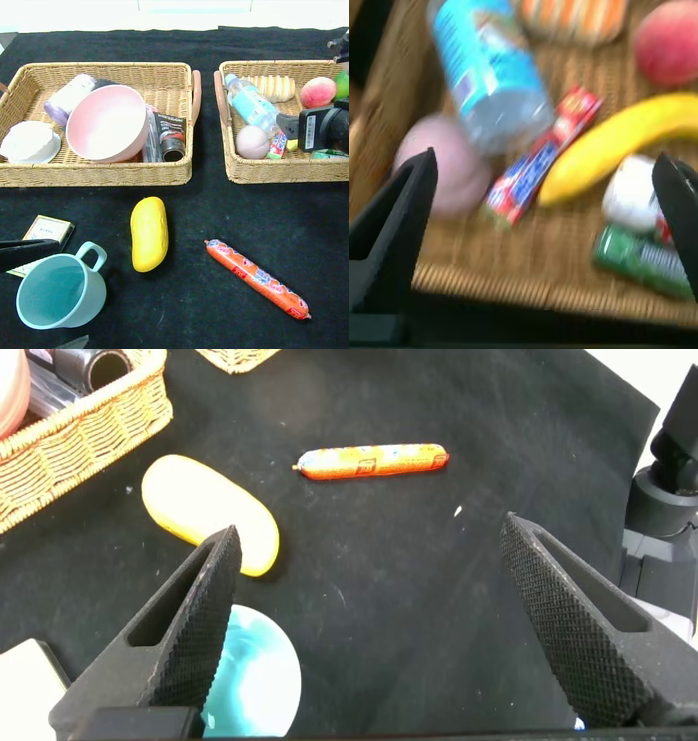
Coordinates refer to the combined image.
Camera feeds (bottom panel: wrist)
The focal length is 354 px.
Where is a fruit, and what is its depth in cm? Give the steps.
Position in the image: (213, 512)
Opposite edges: (144, 473), (279, 549)
Apparent size = sqrt((279 - 144)**2 + (549 - 473)**2) = 155 px
Actual size ~ 11.3 cm
Distance from the camera = focal length * actual size / apparent size = 354 * 11.3 / 155 = 25.8 cm
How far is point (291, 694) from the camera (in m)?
0.182
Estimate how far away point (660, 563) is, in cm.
47.2
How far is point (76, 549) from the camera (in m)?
0.258
